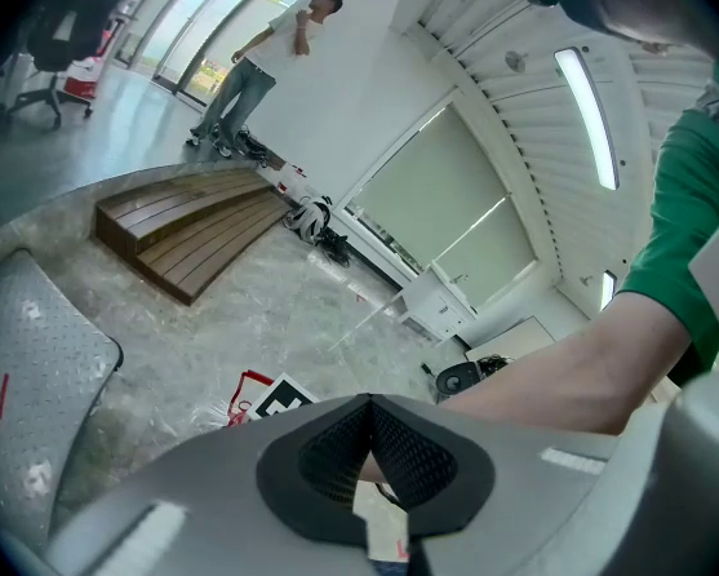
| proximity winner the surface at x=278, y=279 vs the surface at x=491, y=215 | The surface at x=278, y=279. |
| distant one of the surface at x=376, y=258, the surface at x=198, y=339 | The surface at x=376, y=258. |
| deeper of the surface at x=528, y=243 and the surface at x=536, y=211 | The surface at x=528, y=243. |
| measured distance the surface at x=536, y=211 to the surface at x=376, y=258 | 3.03 m. |
